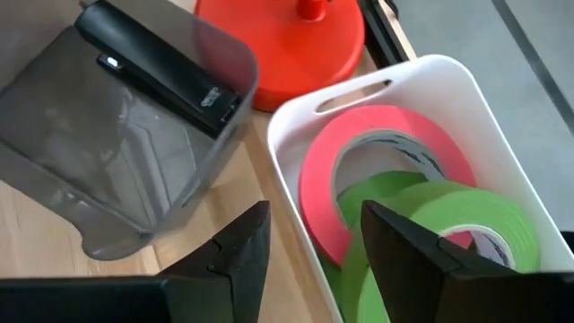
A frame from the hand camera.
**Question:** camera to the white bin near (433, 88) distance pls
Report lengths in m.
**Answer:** 0.208 meters

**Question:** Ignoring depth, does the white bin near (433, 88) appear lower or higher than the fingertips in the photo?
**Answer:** higher

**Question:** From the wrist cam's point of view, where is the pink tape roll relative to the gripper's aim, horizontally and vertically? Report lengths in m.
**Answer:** right 0.038 meters, up 0.012 meters

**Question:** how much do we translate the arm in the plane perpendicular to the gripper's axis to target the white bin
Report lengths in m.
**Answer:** right 0.091 meters, up 0.032 meters

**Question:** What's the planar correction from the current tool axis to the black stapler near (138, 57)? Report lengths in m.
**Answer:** left 0.114 meters, up 0.053 meters

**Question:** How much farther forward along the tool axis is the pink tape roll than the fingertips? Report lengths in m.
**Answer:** 0.100 meters

